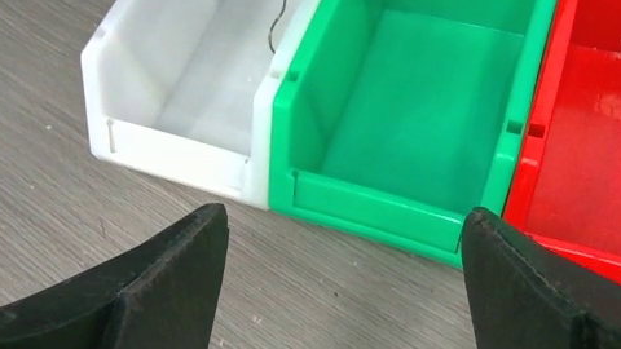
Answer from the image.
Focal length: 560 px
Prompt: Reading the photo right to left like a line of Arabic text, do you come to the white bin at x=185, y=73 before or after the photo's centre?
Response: after

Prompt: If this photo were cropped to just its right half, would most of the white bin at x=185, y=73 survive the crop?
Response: no

